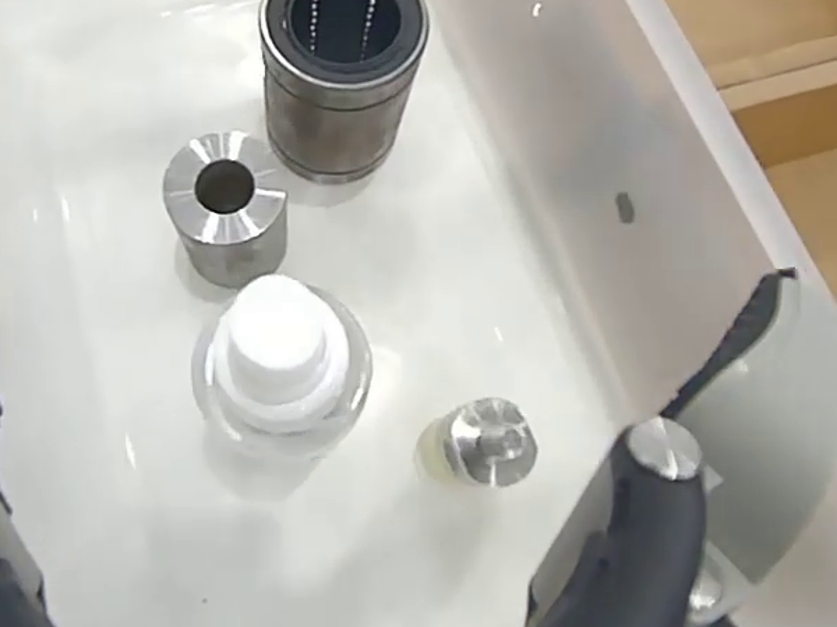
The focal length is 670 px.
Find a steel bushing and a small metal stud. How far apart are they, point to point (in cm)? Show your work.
Steel bushing: pixel (228, 223), depth ~ 20.2 cm
Small metal stud: pixel (481, 442), depth ~ 18.3 cm
Gap across the image ~ 9.5 cm
Depth gap = 20.2 - 18.3 = 1.9 cm
Straight-line distance = sqrt(gap across the image**2 + depth gap**2) = sqrt(9.5**2 + 1.9**2) = 9.7 cm
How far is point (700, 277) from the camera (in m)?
0.179
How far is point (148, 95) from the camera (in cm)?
26.9
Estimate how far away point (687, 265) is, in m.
0.183
